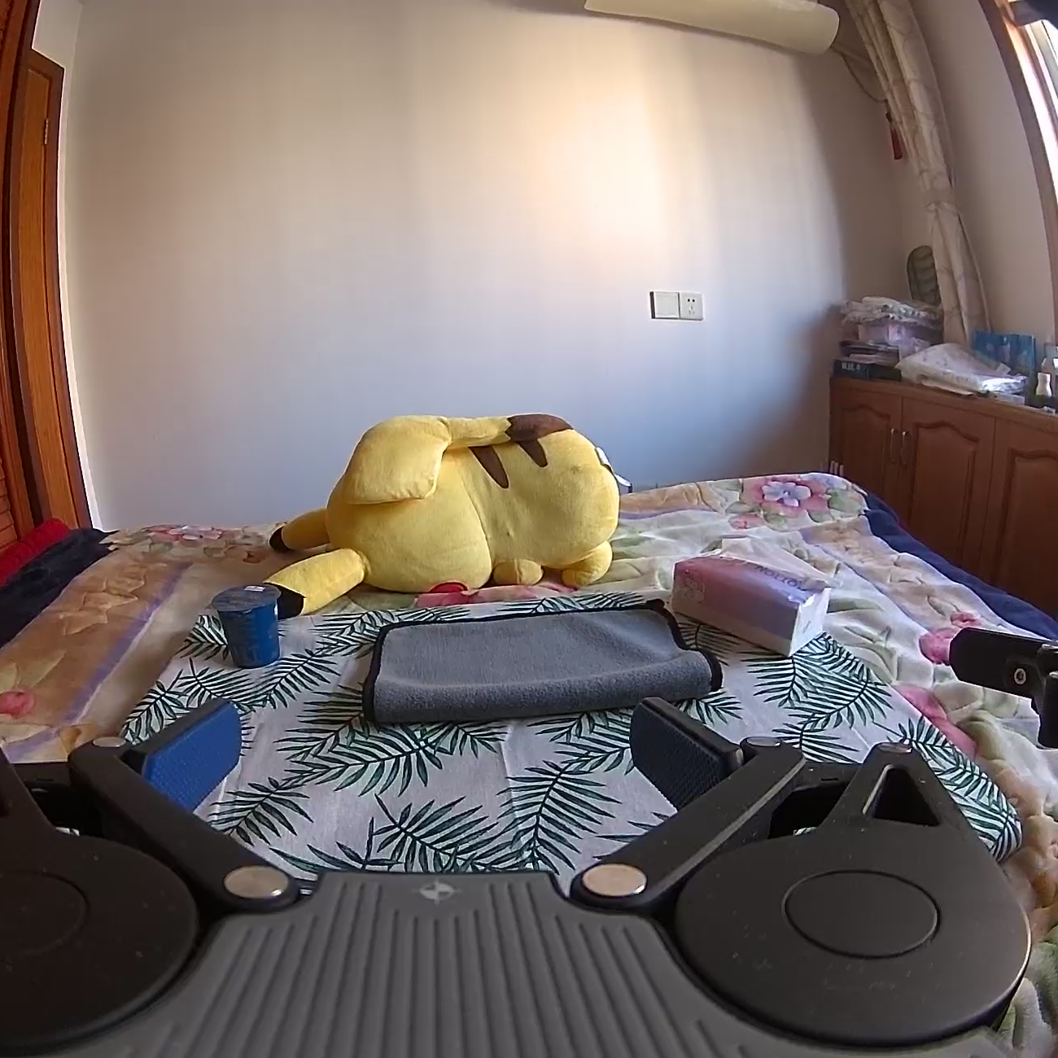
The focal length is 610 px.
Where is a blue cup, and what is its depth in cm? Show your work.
Position in the image: (248, 625)
Endpoints: (245, 587), (246, 668)
Apparent span = sqrt((246 - 245)**2 + (668 - 587)**2) = 81 px
True span ~ 8.1 cm
Distance from the camera = focal length * true span / apparent span = 610 * 8.1 / 81 = 61.0 cm
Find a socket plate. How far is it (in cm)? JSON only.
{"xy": [671, 308], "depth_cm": 164.1}
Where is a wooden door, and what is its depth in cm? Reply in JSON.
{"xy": [39, 325], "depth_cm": 146.9}
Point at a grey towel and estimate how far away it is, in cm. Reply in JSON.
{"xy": [531, 663], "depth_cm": 53.4}
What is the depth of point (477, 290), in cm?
163.5
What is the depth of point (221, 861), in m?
0.06
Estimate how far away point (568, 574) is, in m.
0.81
